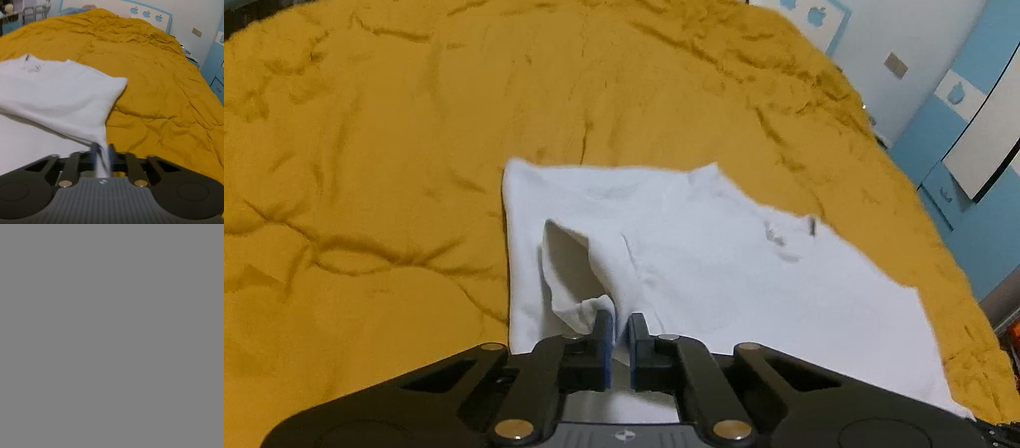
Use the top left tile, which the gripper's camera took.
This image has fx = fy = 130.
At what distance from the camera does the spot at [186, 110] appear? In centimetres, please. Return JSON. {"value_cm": 30.7}
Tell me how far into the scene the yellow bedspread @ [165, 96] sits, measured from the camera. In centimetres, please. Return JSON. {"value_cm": 33.2}
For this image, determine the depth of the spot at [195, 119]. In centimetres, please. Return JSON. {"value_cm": 29.0}
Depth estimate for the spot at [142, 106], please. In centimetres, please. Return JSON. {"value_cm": 27.7}
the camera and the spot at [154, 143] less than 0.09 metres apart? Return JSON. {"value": false}
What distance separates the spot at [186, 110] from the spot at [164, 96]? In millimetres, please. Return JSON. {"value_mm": 73}
